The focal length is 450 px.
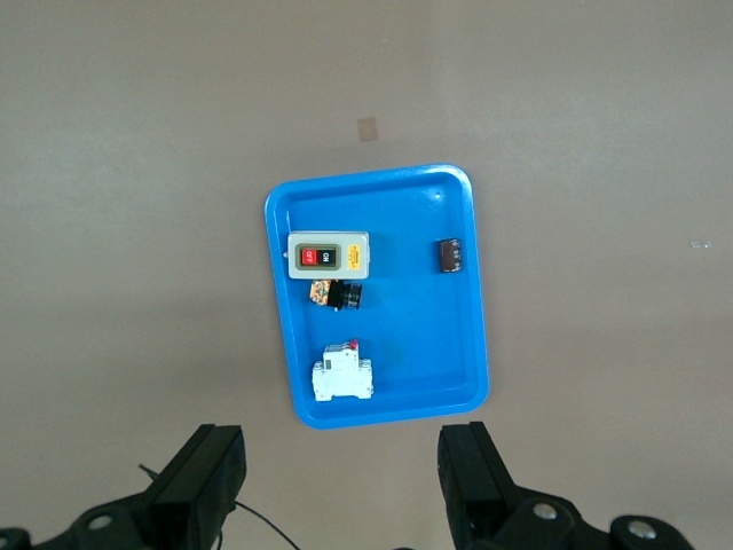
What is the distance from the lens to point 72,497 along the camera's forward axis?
65.1 cm

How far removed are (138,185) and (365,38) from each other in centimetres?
35.2

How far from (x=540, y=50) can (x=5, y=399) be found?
2.857ft

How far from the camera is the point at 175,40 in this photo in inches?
21.89

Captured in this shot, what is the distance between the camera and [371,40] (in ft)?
1.830

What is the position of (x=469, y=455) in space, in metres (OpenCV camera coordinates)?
(0.038, 0.067, 0.169)

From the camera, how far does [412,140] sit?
0.577 meters

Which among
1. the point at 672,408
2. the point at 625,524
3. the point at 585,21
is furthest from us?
the point at 672,408

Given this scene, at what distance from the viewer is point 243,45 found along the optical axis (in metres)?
0.557

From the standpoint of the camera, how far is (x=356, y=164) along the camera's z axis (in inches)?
22.87

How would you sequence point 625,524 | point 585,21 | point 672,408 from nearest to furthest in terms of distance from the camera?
1. point 625,524
2. point 585,21
3. point 672,408

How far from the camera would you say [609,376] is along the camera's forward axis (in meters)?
0.627

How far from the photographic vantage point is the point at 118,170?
58.0 centimetres

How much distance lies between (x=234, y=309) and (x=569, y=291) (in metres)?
0.462

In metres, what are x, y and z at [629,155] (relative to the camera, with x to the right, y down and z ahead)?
(0.342, -0.164, 0.581)

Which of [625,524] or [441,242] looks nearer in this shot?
[625,524]

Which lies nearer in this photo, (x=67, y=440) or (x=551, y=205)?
(x=551, y=205)

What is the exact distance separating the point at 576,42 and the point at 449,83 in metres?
0.168

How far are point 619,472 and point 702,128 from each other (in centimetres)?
49.3

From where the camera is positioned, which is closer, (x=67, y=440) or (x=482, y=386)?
(x=482, y=386)

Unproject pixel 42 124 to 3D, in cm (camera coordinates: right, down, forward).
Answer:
(-42.4, -20.2, 57.1)

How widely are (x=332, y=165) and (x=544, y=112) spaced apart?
0.283 meters

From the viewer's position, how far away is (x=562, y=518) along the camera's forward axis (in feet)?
0.409
